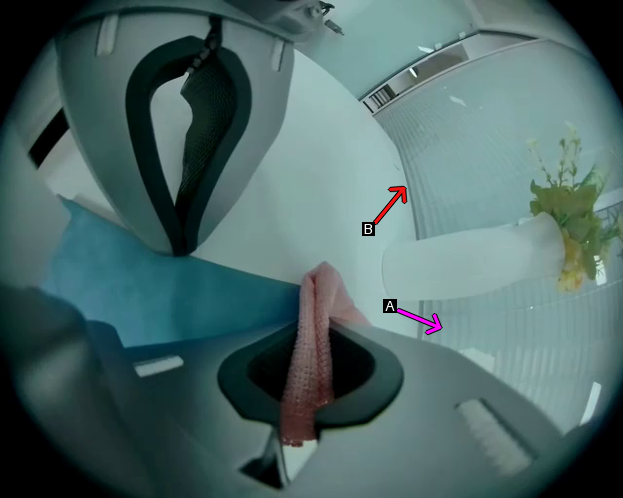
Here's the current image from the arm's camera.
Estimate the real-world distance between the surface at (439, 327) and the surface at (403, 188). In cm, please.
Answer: 41.1
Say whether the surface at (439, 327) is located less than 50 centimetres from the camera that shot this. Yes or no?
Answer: Yes
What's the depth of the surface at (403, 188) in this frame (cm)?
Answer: 41.5
